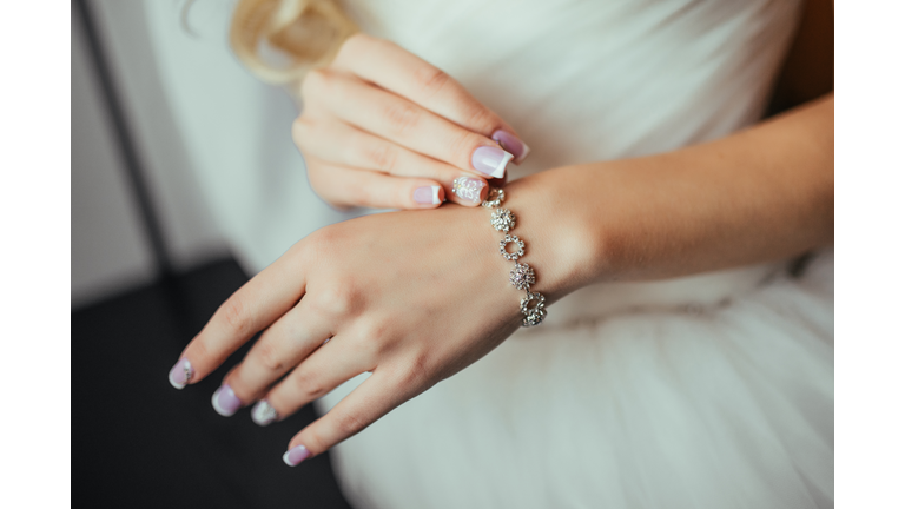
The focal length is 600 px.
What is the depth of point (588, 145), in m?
0.31
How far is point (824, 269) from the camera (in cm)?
33.7
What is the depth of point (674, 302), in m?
0.33
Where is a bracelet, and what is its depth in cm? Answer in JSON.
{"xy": [520, 269], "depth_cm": 24.6}
